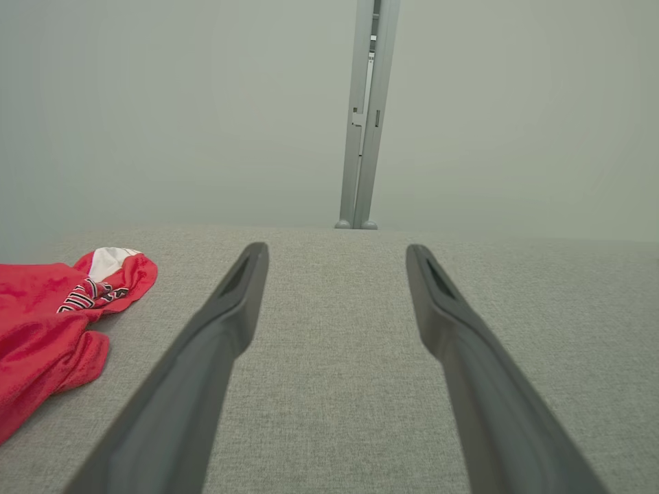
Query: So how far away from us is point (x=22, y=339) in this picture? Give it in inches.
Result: 8.6 in from the camera.
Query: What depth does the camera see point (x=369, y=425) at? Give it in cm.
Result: That's 22.7 cm.
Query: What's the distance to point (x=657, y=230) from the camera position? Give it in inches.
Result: Its depth is about 36.3 in.
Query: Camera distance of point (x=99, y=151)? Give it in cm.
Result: It's 70.1 cm away.
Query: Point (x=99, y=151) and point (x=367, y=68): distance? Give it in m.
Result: Around 0.598 m.
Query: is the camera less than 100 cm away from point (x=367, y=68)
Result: yep
